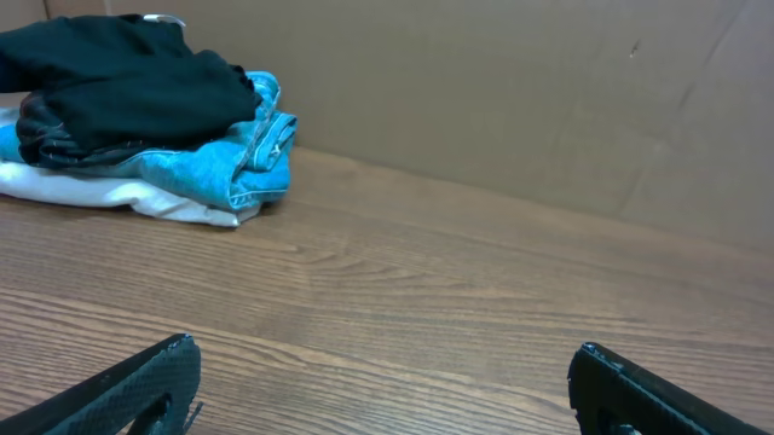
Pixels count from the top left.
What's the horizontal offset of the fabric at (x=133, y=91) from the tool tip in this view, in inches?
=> left by 9.0 in
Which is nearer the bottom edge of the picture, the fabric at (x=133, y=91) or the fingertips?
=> the fingertips
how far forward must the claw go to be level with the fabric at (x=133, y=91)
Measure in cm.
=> 29.2 cm
